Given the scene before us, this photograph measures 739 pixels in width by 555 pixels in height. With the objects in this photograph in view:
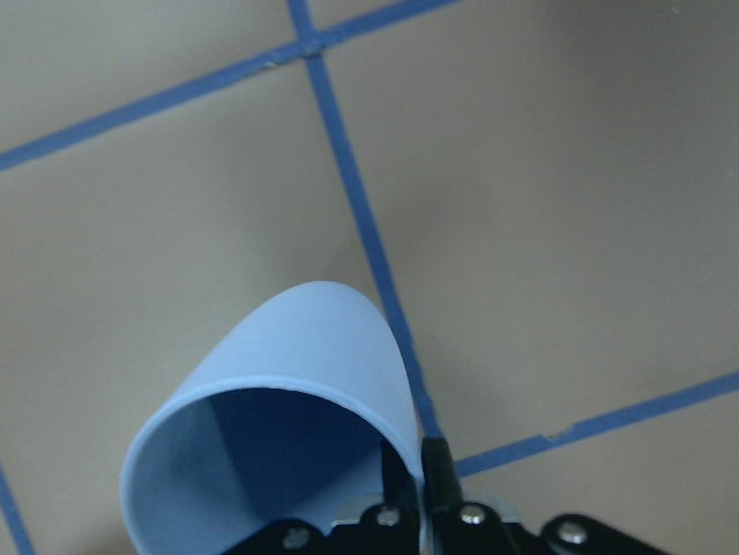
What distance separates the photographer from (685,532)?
0.29m

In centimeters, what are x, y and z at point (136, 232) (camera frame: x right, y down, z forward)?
(-12.5, -2.5, 28.5)

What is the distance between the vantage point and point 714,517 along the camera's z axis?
28.5cm

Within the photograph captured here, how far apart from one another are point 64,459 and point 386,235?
219 millimetres

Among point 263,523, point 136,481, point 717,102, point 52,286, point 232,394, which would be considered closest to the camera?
point 136,481

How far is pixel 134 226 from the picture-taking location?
28.4 cm

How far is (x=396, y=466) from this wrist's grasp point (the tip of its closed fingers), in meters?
0.02

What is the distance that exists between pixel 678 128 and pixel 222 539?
0.896ft

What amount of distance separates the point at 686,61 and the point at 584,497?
0.755ft

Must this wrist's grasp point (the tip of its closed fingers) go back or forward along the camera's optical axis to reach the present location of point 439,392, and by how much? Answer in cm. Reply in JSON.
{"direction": "forward", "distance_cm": 12.5}

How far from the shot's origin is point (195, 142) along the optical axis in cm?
27.9

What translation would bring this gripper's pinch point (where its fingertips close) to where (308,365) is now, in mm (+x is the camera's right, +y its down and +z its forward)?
(-29, -35, -20)

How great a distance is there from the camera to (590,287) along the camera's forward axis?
0.909ft

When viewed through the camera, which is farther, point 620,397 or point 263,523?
point 620,397

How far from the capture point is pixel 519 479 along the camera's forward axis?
0.945 ft

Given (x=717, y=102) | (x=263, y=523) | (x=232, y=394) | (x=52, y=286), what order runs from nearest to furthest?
(x=263, y=523), (x=232, y=394), (x=717, y=102), (x=52, y=286)

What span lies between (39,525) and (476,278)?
11.13 inches

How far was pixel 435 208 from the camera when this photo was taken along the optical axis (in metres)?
0.28

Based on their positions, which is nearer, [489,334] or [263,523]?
[263,523]

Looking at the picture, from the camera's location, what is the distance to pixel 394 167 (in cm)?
27.6

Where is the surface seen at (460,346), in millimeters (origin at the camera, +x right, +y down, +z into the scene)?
(46, 35, 283)

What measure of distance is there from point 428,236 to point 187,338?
0.14 m

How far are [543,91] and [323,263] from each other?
141mm

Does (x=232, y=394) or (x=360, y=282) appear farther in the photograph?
(x=360, y=282)

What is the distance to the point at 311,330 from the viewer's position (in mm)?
171

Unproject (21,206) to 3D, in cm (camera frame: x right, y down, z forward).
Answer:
(-18.8, -3.9, 28.6)

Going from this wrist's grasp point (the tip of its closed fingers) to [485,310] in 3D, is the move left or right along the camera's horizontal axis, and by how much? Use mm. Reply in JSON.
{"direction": "right", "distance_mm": 47}
